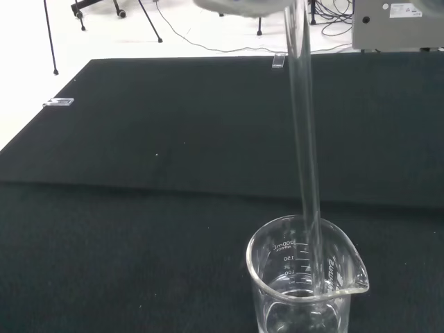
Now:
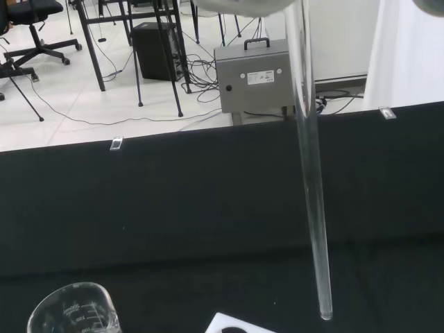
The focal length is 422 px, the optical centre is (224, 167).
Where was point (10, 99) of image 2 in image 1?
[131, 17]
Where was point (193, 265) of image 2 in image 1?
[399, 215]
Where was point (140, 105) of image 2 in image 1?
[259, 33]
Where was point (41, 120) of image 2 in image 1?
[159, 41]
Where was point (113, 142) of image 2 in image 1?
[275, 58]
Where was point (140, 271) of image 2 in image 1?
[330, 211]
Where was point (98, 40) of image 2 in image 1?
out of view
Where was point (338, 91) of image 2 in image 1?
out of view
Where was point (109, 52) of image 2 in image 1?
out of view
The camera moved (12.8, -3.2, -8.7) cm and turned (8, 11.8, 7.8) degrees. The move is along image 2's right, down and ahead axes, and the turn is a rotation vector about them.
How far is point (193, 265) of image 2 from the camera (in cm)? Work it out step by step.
Match in image 1: (399, 215)
Lens distortion: small
Corrected for the turn = (399, 215) rotated by (-8, -11.8, -7.8) degrees = (315, 253)
Parallax in x = 315 - 193 = 122 px
Pixels from centre = 315 - 224 = 91 px
Depth = (focal length * move right - pixels from centre * move ahead) / parallax = (422 * 12.8 - 91 * (-8.7)) / 122 = (5401.6 - (-791.7)) / 122 = 6193.3 / 122 = 50.8 cm
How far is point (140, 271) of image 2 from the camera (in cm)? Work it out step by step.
Match in image 1: (330, 211)
Lens distortion: small
Corrected for the turn = (330, 211) rotated by (-8, -11.8, -7.8) degrees = (251, 261)
Parallax in x = 251 - 140 = 111 px
Pixels from centre = 251 - 224 = 27 px
Depth = (focal length * move right - pixels from centre * move ahead) / parallax = (422 * 12.8 - 27 * (-8.7)) / 111 = (5401.6 - (-234.9)) / 111 = 5636.5 / 111 = 50.8 cm
